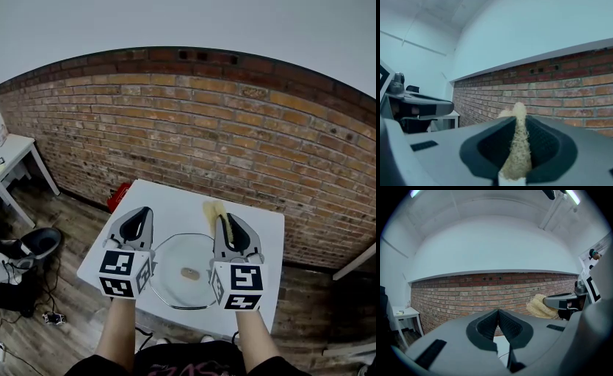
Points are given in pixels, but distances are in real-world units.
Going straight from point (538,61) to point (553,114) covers 0.38 meters.
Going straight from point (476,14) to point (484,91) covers 1.85 meters.
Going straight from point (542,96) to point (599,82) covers 0.36 meters.
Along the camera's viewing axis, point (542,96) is 0.56 meters out.
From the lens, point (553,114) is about 0.49 meters away.
